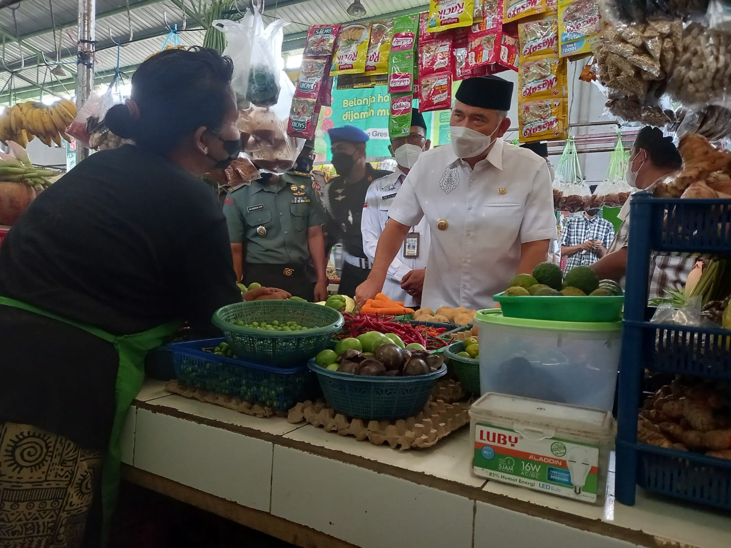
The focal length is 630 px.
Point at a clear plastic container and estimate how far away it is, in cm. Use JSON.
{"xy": [550, 359], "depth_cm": 101.3}
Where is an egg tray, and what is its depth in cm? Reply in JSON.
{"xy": [388, 430], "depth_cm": 107.8}
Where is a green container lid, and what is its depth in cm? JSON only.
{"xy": [546, 324], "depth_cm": 100.2}
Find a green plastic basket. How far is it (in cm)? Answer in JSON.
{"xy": [278, 339], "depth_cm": 118.3}
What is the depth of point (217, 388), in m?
1.288
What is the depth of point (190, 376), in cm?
132.8
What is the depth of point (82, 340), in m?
1.213
